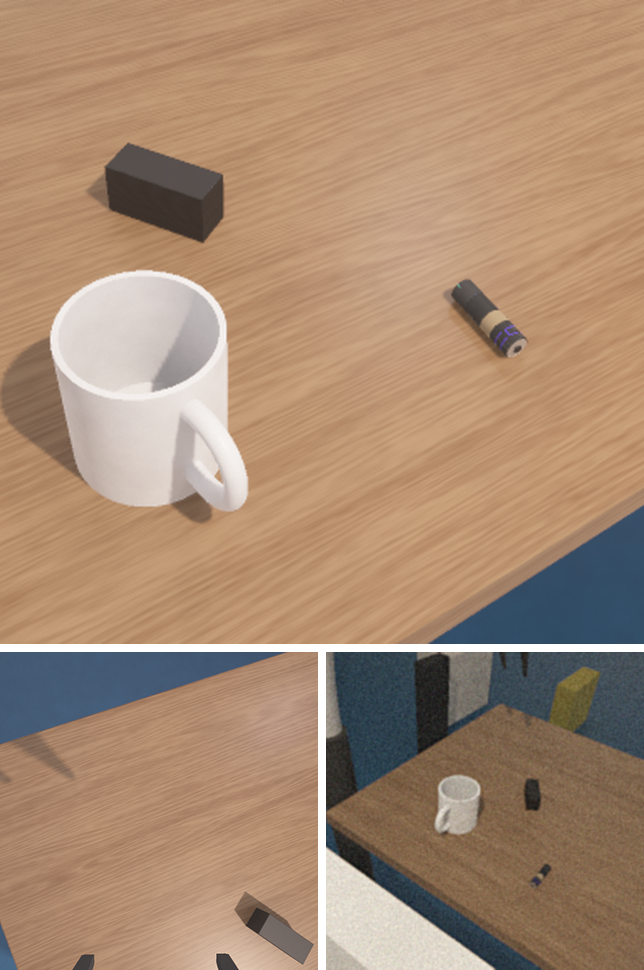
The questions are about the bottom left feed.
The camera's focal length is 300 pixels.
- What's the distance from the claw tips to the block near (280, 935)? Spell it out.
- twenty-three centimetres
